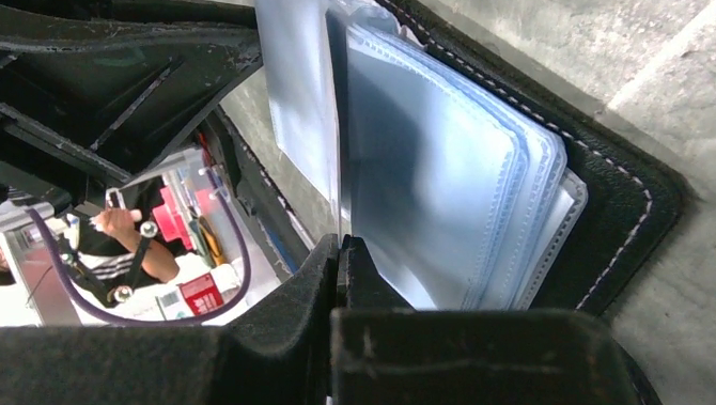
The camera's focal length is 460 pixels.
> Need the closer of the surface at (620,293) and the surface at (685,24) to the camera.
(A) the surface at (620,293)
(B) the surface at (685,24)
(B)
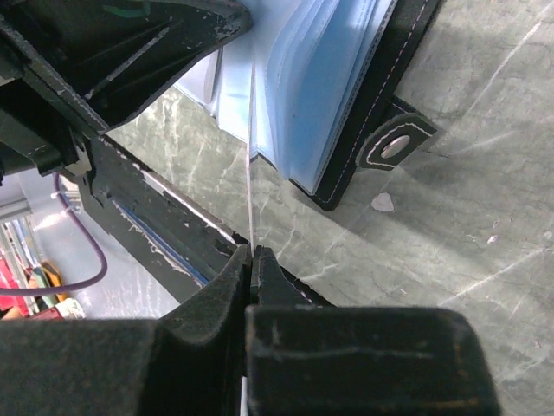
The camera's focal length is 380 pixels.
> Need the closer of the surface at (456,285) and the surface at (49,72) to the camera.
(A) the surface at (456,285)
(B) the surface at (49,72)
(B)
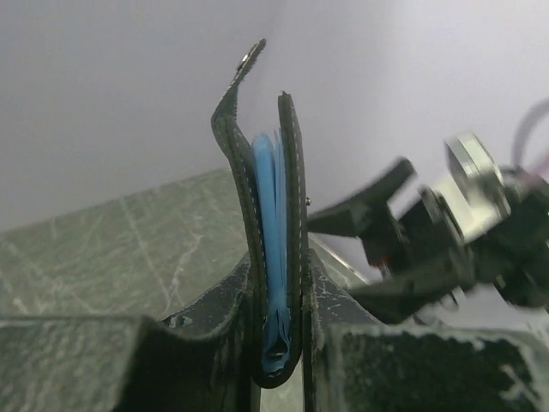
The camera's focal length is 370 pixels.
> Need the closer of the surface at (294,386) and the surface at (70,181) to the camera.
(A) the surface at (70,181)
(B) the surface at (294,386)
(B)
